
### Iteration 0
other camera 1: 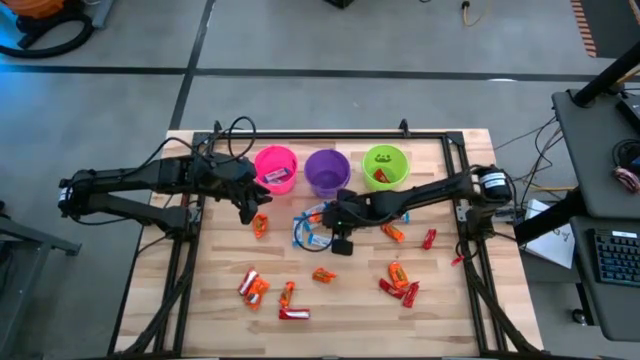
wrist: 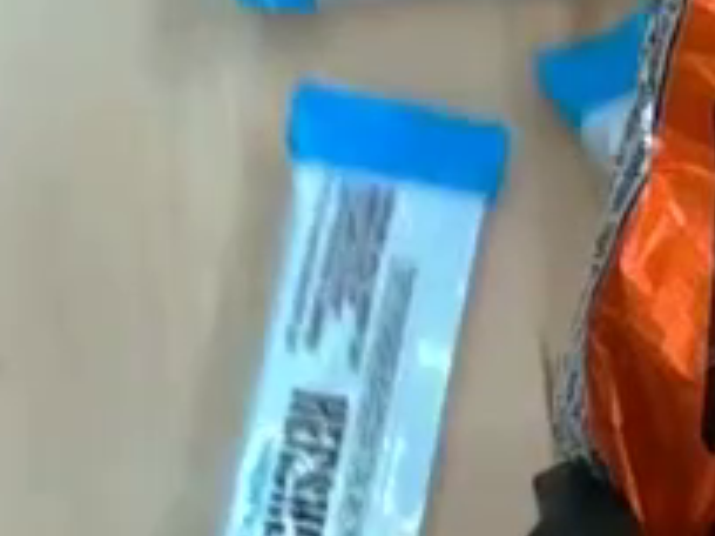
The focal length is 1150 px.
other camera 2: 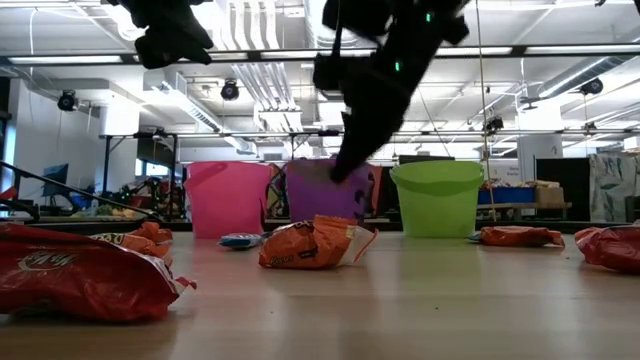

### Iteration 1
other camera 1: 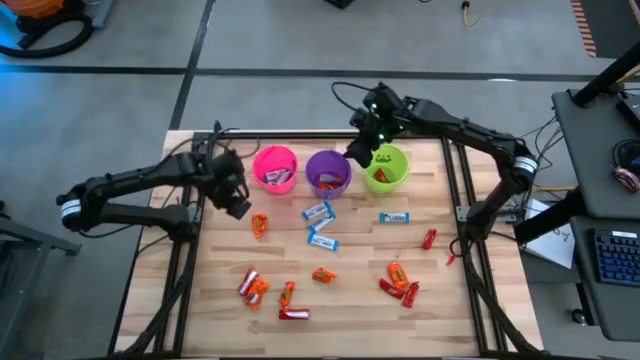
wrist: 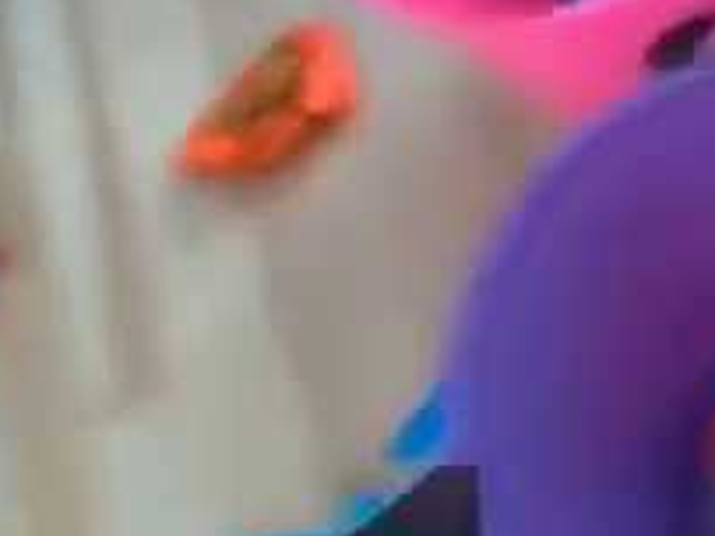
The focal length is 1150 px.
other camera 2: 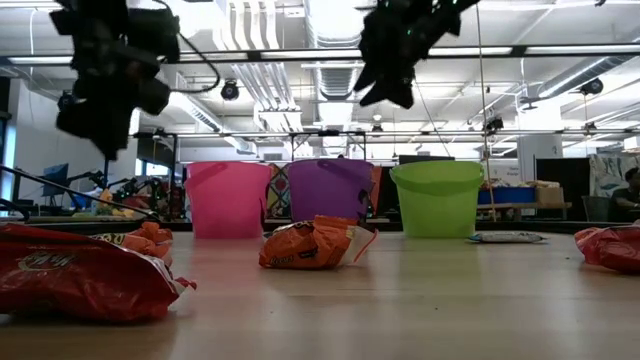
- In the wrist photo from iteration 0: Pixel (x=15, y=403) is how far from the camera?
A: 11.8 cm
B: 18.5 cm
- B
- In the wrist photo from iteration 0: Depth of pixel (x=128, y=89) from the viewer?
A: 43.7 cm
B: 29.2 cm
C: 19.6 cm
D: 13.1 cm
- C
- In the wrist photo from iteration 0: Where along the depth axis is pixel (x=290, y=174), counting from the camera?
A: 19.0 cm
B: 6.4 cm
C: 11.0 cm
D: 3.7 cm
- A
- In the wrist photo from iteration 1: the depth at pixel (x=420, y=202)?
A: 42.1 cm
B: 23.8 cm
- A
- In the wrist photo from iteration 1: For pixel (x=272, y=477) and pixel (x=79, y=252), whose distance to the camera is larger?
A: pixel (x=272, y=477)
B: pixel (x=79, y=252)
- B
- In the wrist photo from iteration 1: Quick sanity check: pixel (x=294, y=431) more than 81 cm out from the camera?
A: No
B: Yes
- A
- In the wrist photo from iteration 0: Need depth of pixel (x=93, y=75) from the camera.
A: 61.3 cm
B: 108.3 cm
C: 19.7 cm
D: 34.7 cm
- C
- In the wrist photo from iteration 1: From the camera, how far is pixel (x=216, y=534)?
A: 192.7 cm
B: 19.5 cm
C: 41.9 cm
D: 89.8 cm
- C
